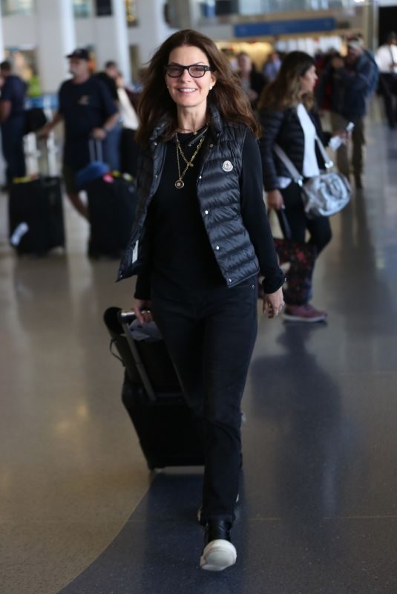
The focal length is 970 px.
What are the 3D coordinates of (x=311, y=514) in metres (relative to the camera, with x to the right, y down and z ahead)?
(0.43, 0.82, 3.69)

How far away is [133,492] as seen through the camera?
401cm

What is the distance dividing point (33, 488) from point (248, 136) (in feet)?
5.94

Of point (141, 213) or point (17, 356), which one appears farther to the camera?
point (17, 356)

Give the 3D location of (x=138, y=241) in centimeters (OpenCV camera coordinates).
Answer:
(-21, -19, 341)

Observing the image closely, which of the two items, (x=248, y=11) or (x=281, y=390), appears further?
(x=248, y=11)

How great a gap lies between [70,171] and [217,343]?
683cm

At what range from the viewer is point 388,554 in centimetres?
335

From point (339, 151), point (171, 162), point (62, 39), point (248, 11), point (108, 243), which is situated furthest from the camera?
point (248, 11)

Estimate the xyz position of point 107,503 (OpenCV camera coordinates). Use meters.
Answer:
(-0.37, 0.83, 3.94)

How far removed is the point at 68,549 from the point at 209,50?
1853 mm

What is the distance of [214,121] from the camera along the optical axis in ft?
10.8

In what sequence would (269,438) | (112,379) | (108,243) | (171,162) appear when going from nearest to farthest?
(171,162), (269,438), (112,379), (108,243)

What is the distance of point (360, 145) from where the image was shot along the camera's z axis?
13.2 meters

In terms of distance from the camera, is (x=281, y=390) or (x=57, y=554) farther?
(x=281, y=390)

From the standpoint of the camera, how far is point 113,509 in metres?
3.88

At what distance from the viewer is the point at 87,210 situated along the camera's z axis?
9984mm

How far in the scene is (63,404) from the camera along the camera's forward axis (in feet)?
17.0

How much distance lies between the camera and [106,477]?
420 centimetres

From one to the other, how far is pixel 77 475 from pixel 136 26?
52.6 metres

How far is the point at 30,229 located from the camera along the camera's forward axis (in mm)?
9570

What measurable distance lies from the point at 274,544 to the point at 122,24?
4418 centimetres

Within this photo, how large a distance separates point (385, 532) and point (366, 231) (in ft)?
21.8
